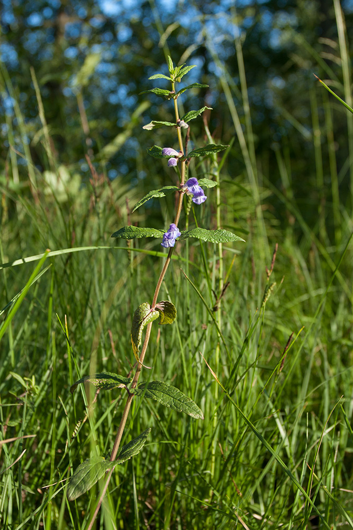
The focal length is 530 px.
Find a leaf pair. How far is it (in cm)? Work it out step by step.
Pixel: (146, 391)
Edge pixels: (80, 379), (199, 407)
Size in pixels = sqrt((199 - 80)**2 + (407 - 379)**2) = 122 px
Real size ~ 7.3 cm
Depth = focal length * real size / size in pixels = 530 * 7.3 / 122 = 31.7 cm
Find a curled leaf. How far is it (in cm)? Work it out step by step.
Pixel: (140, 324)
Edge pixels: (136, 360), (147, 303)
Size in pixels = sqrt((147 - 136)**2 + (360 - 303)**2) = 58 px
Real size ~ 3.5 cm
Depth = focal length * real size / size in pixels = 530 * 3.5 / 58 = 32.0 cm
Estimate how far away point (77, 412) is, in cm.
42.2
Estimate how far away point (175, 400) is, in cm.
30.8
